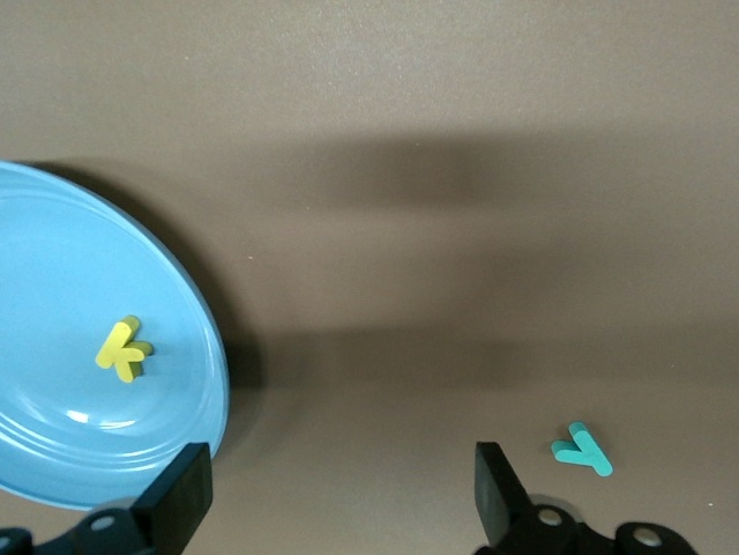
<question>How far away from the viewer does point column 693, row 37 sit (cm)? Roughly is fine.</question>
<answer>17 centimetres from the camera.</answer>
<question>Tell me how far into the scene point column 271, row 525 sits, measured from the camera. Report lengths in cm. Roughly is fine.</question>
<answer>I'd estimate 28 centimetres.</answer>
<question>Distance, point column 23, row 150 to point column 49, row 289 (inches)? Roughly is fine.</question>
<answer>About 3 inches, straight-line.</answer>
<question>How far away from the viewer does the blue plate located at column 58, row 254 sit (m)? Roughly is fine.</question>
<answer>Approximately 0.22 metres.</answer>
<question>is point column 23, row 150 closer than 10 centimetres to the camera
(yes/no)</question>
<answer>No</answer>
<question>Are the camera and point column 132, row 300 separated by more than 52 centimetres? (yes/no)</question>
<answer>No</answer>
